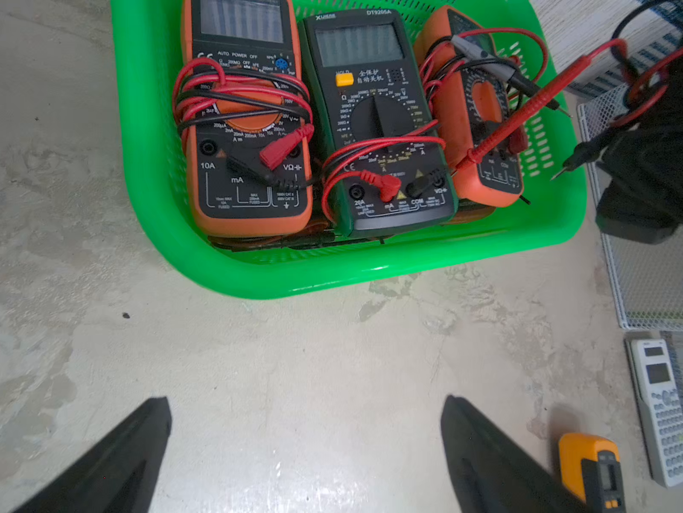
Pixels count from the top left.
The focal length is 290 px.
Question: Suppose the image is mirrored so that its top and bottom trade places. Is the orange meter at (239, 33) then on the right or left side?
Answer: left

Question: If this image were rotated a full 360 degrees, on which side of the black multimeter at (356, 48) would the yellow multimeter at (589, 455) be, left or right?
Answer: right

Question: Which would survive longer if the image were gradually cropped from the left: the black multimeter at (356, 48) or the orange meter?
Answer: the black multimeter

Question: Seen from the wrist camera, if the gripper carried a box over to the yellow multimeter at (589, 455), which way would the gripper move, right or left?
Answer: right

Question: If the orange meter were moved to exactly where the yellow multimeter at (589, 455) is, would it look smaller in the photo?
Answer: yes

